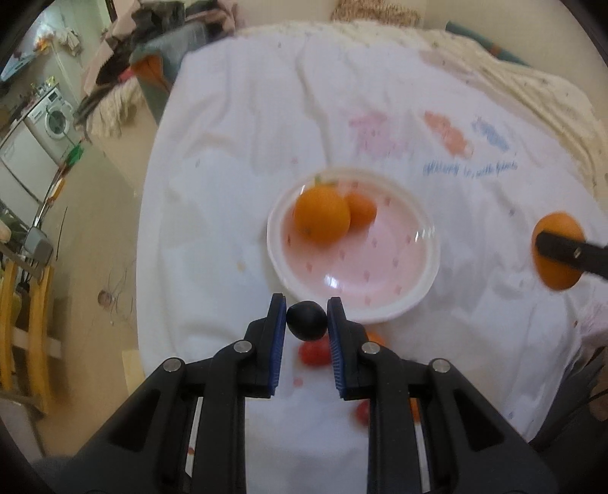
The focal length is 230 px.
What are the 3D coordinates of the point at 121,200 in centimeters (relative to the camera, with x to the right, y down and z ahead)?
(-98.3, -23.4, 94.9)

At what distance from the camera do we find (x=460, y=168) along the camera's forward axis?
31.5 centimetres

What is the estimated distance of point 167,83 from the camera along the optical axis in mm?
302

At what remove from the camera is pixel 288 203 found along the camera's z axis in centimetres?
27.2

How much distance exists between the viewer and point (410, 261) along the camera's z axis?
0.257 m

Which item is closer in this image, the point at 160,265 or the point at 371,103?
the point at 160,265

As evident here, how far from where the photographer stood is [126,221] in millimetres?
884

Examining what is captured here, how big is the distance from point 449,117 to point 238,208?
48.6cm

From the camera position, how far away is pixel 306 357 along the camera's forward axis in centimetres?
19.0

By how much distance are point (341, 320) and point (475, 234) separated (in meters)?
0.283

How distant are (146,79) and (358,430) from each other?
1.958 ft

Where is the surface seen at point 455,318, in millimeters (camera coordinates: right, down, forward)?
(172, 85, 219)

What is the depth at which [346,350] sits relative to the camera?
7.6 centimetres

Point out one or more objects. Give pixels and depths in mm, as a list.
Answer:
- small dark plum [306, 319]: 118 mm

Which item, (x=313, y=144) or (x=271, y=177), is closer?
(x=271, y=177)

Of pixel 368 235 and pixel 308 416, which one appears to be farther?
pixel 368 235

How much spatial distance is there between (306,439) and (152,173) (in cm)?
39.3

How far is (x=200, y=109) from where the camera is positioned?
329 millimetres
